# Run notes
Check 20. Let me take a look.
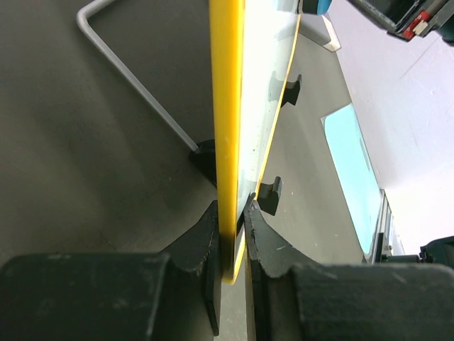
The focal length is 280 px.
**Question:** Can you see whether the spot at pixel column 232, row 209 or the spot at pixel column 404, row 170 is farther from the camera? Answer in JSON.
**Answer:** {"answer": "spot at pixel column 404, row 170"}

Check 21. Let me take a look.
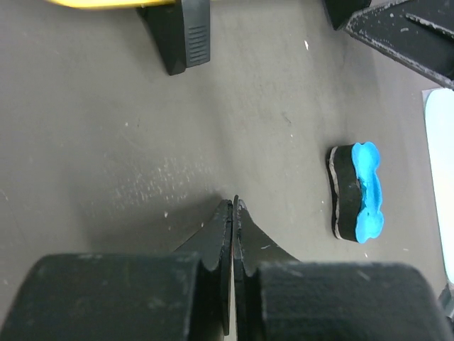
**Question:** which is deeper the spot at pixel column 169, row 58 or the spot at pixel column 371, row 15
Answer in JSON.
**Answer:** {"answer": "spot at pixel column 371, row 15"}

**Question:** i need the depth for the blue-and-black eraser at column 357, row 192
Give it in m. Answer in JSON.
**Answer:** {"answer_m": 0.201}

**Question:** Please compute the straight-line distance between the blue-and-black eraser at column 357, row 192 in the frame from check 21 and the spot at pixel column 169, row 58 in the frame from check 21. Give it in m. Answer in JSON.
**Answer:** {"answer_m": 0.156}

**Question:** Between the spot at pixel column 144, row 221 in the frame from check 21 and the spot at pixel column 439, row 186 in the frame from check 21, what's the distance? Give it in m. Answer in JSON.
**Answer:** {"answer_m": 0.368}

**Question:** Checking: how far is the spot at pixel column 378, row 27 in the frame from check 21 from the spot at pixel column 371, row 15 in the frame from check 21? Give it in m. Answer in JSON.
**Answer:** {"answer_m": 0.010}

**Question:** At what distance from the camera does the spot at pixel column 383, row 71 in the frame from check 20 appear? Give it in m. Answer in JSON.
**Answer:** {"answer_m": 0.671}

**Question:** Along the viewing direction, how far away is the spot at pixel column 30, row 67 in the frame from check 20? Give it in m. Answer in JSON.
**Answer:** {"answer_m": 0.118}

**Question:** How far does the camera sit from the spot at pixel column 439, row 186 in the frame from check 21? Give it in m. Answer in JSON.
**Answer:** {"answer_m": 0.341}

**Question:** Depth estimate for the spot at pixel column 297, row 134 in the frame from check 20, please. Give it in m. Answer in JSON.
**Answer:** {"answer_m": 0.348}

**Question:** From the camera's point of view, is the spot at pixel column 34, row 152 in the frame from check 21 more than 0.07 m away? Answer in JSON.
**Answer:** {"answer": true}

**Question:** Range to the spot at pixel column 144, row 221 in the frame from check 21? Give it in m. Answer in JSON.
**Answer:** {"answer_m": 0.129}

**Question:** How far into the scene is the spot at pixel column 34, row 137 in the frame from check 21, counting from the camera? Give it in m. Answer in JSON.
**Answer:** {"answer_m": 0.105}

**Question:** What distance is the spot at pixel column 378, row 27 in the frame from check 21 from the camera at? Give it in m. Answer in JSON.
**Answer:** {"answer_m": 0.190}

